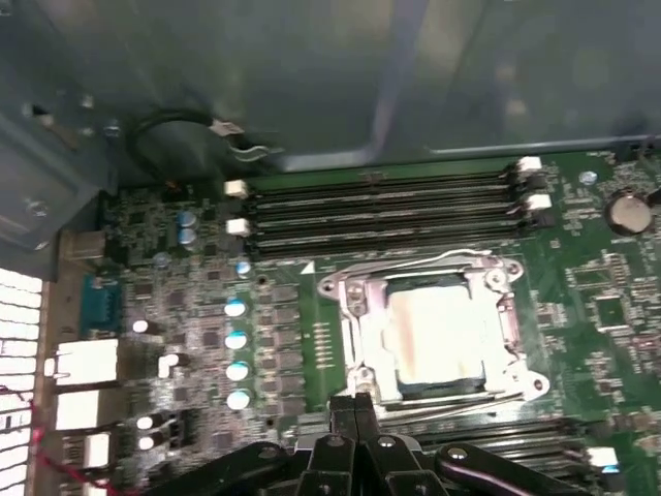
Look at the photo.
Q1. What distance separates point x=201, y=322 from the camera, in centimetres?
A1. 20 centimetres

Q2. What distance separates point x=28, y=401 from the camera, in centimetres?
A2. 15 centimetres

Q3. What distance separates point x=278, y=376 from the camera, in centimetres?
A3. 19 centimetres

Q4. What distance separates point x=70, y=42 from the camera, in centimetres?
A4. 12 centimetres

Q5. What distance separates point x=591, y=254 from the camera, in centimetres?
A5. 21 centimetres

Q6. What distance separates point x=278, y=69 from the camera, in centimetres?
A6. 15 centimetres

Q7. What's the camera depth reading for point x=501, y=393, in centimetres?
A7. 19 centimetres

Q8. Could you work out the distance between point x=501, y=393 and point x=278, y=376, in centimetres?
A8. 10 centimetres

